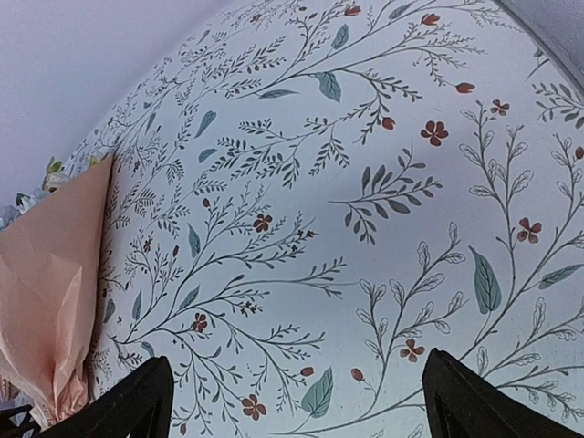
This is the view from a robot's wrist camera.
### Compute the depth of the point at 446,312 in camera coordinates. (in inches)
5.5 inches.

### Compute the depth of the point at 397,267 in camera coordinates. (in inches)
6.3 inches.

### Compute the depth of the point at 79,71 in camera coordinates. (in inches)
15.2 inches.

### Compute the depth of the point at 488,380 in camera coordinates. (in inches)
4.6 inches.

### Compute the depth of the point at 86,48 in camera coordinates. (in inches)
14.0 inches.

